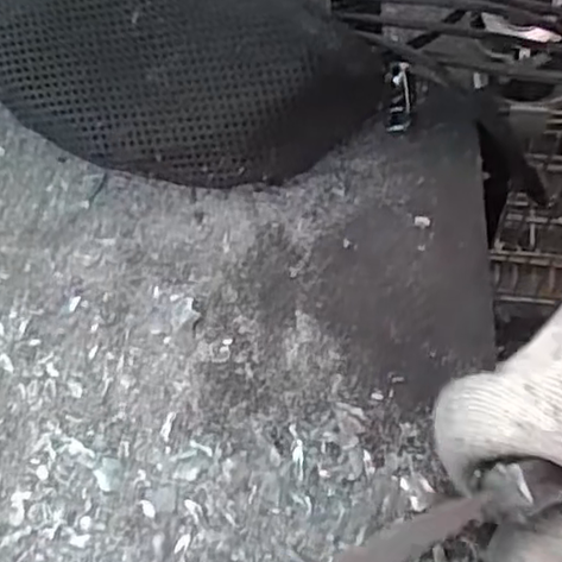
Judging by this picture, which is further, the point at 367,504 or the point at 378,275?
the point at 378,275

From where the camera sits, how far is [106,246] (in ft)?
1.18

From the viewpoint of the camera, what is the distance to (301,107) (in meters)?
0.35

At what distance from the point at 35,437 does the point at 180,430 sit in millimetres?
59

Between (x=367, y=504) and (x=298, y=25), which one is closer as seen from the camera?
(x=367, y=504)

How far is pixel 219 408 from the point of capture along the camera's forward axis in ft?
1.05

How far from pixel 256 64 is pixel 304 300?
104 millimetres

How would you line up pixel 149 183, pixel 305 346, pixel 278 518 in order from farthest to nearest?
pixel 149 183, pixel 305 346, pixel 278 518

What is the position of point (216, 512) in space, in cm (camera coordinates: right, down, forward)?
(-2.5, 9.0, 30.0)

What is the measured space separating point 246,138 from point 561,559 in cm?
21.3

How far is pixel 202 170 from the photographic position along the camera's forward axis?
358 mm

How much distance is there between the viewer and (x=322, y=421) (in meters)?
0.32

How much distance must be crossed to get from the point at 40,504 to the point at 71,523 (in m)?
0.01

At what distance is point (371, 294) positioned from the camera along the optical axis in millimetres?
345

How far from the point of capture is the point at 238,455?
0.31 metres

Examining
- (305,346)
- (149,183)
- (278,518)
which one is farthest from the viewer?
(149,183)

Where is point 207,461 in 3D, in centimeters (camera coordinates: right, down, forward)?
(-2.9, 7.2, 30.9)

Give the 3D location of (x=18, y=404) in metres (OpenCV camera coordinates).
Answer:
(-0.109, 0.052, 0.323)

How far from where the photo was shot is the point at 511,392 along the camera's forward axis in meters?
0.26

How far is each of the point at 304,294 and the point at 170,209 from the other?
7.7 cm

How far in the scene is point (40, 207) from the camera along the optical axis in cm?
36.9

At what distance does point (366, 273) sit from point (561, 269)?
700mm
